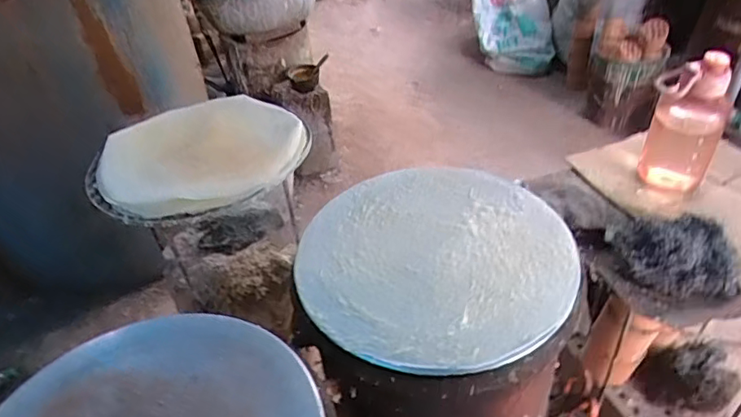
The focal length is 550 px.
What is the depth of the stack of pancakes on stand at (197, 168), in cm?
95.1
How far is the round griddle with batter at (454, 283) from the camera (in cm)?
73.2
